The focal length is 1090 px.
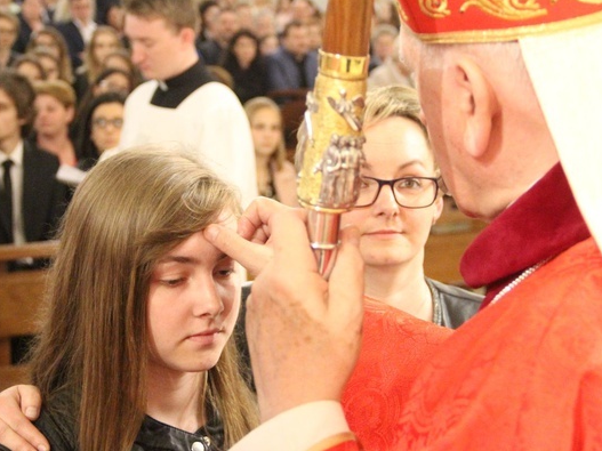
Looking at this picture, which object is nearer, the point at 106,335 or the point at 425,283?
the point at 106,335

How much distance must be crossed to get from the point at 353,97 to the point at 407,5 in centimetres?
21

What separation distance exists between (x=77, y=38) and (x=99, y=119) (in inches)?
195

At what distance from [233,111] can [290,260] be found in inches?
142

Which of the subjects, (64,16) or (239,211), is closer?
(239,211)

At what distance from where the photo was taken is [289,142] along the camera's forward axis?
266 inches

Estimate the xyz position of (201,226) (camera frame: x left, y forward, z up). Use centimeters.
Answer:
(21, 227, 0)

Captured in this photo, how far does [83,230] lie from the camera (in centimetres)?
235

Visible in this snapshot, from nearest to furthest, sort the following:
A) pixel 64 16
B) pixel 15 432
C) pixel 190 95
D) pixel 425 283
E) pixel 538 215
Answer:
pixel 538 215
pixel 15 432
pixel 425 283
pixel 190 95
pixel 64 16

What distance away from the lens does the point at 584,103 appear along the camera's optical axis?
1.50 metres

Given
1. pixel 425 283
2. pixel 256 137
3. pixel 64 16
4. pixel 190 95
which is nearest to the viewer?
pixel 425 283

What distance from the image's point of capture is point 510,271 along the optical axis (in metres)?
1.62

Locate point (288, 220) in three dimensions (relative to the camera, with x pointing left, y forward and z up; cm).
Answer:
(2, 163, 1)

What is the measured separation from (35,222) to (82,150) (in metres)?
1.07

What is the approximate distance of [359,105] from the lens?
159cm

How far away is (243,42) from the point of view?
432 inches

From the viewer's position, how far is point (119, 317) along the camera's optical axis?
226 cm

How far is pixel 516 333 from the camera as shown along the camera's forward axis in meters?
1.47

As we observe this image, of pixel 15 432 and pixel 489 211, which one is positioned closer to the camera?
pixel 489 211

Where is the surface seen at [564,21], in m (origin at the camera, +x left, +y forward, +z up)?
(-0.38, 1.56, 0.29)

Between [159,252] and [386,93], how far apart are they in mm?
1138

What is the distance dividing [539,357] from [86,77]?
8025mm

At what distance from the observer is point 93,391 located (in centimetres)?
223
